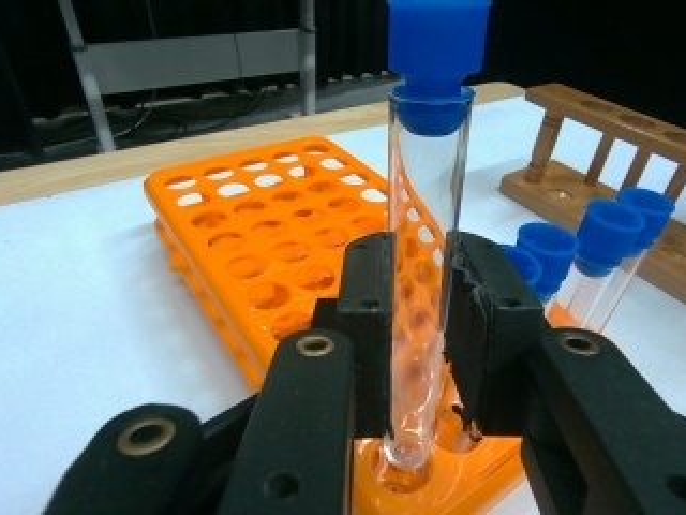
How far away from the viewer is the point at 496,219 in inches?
13.48

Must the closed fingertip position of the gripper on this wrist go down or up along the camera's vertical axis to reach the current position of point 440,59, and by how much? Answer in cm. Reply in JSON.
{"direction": "up", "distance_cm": 3.5}

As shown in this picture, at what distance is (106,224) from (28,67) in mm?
1927

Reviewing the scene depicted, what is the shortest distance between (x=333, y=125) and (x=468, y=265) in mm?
455

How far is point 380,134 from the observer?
1.503ft

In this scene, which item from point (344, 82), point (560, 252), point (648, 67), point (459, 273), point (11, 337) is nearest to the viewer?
point (459, 273)

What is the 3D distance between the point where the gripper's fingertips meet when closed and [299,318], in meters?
0.089

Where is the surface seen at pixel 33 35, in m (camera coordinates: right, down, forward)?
(-1.120, -0.806, 1.763)

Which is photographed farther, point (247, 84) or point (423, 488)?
point (247, 84)

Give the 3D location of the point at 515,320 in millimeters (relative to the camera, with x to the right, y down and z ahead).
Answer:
(28, 10, 73)

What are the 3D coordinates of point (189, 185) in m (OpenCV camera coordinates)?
(-0.094, -0.044, 0.295)

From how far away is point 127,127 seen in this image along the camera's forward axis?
1881mm

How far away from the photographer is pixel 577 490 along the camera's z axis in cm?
6.3

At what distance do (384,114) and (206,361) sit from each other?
1.327 ft

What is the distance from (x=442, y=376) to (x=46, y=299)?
0.811ft

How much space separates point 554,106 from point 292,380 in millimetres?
315

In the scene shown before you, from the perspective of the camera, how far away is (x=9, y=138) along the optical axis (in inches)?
57.83

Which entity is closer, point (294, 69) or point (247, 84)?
point (294, 69)

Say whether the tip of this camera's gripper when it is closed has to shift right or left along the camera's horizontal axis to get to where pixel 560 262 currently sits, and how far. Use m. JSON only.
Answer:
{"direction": "right", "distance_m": 0.039}

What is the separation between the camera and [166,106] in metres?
2.100

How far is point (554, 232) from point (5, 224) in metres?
0.339

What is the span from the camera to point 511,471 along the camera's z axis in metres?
0.145

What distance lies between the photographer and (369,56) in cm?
246.2

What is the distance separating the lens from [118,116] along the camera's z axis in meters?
1.975

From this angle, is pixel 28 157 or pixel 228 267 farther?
pixel 28 157

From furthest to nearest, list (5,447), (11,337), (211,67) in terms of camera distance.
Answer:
1. (211,67)
2. (11,337)
3. (5,447)

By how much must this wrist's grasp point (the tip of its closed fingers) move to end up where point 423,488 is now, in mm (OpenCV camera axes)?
(6, 60, 21)
